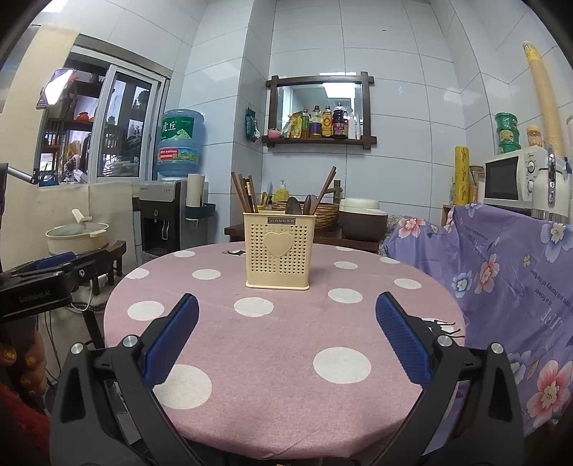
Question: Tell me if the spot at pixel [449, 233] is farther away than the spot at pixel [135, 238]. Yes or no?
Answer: no

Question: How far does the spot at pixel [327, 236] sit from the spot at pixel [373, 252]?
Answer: My estimate is 22.7 centimeters.

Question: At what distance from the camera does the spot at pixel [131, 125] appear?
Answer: Approximately 100.5 centimeters.

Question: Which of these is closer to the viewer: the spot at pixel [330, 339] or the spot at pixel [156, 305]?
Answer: The closer one is the spot at pixel [330, 339].

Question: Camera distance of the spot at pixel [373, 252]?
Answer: 94.7 centimeters or so.

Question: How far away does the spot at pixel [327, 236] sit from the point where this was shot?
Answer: 102.1 centimeters or so.

